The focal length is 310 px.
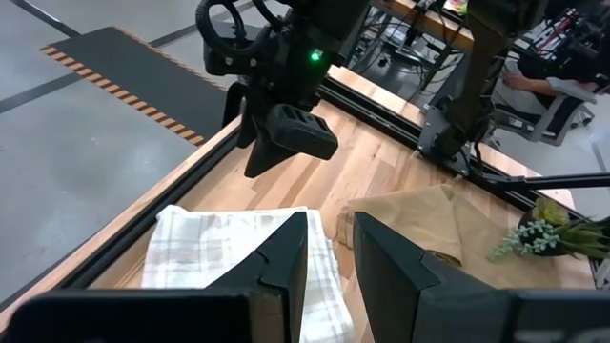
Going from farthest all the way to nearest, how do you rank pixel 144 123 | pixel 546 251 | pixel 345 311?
pixel 144 123 > pixel 546 251 > pixel 345 311

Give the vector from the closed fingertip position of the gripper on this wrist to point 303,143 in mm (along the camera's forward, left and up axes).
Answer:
(130, 13, 43)

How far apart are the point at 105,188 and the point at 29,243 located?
0.324m

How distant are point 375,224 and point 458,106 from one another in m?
0.602

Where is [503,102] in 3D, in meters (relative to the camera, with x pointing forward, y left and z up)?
(1.906, -1.225, 0.448)

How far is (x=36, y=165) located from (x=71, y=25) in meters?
1.191

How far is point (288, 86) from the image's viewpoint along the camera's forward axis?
0.893ft

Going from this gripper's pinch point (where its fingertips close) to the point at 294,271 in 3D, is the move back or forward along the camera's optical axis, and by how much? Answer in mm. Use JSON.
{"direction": "back", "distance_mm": 41}

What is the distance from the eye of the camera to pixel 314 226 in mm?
474

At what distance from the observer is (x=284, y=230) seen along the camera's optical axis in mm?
88

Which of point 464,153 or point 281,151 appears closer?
point 281,151

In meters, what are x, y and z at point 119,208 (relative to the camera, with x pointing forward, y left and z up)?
(1.309, 0.800, -0.145)

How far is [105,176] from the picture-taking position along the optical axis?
1.379 meters

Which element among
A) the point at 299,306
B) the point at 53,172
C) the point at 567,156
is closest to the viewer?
the point at 299,306

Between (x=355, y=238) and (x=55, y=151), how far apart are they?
5.699ft

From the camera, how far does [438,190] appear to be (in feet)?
2.032

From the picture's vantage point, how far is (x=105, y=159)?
1.433 m

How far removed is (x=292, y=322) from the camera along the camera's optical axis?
0.232 feet

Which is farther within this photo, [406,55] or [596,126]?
[596,126]

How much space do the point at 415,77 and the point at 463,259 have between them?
8.684ft

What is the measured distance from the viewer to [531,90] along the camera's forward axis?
5.577ft

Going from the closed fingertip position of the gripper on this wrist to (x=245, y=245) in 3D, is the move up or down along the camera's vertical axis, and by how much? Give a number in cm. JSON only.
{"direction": "down", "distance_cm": 7.7}

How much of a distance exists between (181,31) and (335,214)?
232.3 cm

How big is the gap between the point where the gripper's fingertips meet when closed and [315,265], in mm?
340

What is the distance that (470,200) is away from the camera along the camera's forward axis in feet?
2.154

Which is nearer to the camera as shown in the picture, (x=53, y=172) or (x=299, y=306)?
(x=299, y=306)

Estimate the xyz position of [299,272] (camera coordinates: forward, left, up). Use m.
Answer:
(0.080, 0.002, -0.025)
